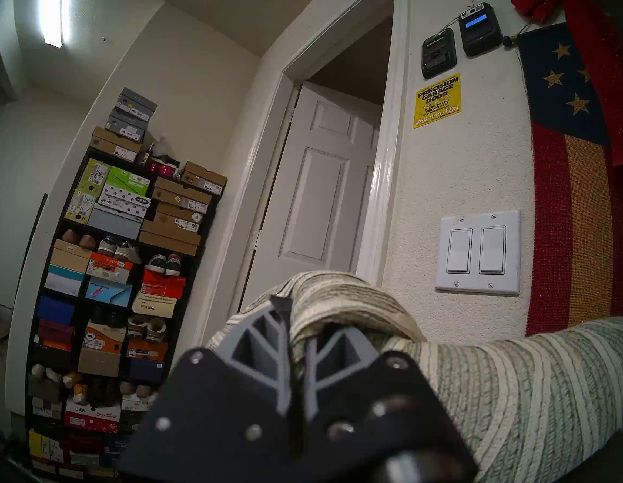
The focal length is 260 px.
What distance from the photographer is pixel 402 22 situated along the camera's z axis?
63.6cm

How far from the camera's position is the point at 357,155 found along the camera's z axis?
1.409m

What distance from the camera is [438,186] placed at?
44.1cm

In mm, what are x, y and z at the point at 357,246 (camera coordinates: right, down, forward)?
(235, 26, 1325)

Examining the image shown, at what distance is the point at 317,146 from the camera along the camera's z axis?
1.362 metres

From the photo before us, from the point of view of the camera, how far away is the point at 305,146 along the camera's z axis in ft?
4.416

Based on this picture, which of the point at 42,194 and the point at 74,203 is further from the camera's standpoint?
the point at 42,194

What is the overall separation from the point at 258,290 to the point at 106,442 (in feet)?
3.738

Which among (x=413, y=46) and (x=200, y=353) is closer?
(x=200, y=353)

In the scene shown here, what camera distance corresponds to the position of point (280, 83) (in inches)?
54.39

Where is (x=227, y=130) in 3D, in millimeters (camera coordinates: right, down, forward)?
(-585, -780, 1763)

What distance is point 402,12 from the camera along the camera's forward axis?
0.654 metres

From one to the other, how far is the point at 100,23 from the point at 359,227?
9.491ft

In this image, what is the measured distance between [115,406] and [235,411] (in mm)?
1610

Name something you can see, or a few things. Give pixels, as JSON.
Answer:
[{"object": "hat", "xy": [513, 380]}]

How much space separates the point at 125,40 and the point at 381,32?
240.5 centimetres

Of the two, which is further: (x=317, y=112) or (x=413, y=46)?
(x=317, y=112)

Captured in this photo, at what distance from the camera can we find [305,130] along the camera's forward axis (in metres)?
1.364
